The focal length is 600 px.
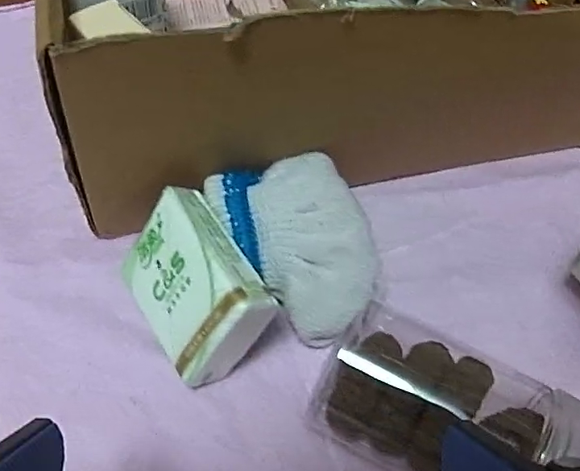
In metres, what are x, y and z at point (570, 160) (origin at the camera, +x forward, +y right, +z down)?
(0.319, 0.162, -0.045)

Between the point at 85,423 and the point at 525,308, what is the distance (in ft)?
0.637

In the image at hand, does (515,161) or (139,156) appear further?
(515,161)

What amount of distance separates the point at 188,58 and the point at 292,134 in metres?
0.061

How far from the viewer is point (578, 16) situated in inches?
9.15

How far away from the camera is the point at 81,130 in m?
0.209

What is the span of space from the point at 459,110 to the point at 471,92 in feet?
0.037

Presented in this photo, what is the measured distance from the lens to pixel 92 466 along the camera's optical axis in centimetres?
20.0

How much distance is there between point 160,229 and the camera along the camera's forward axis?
225mm

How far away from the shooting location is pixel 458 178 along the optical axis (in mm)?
301

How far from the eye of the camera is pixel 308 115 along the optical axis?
236 millimetres

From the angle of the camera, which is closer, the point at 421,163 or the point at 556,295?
the point at 556,295

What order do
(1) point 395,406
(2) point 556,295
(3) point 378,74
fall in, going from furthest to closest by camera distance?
1. (2) point 556,295
2. (3) point 378,74
3. (1) point 395,406

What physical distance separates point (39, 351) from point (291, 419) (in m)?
0.105

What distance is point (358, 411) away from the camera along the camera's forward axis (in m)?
0.193

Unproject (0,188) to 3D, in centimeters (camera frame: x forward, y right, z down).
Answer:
(27.7, -14.4, -2.6)

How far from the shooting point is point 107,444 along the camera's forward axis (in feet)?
0.678

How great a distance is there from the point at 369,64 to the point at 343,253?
2.87 inches

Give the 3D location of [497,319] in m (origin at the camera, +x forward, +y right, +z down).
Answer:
(0.253, 0.092, 0.036)

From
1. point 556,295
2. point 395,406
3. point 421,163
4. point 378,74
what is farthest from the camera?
point 421,163

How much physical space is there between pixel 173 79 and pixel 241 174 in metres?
0.056

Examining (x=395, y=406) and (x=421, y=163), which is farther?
(x=421, y=163)

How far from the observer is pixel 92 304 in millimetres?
241
